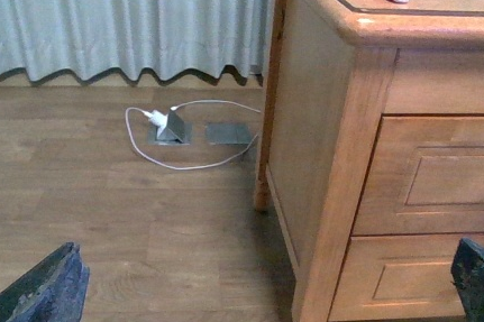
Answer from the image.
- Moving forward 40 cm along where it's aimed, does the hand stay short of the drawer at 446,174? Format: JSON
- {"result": false}
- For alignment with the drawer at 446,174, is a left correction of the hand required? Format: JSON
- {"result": false}
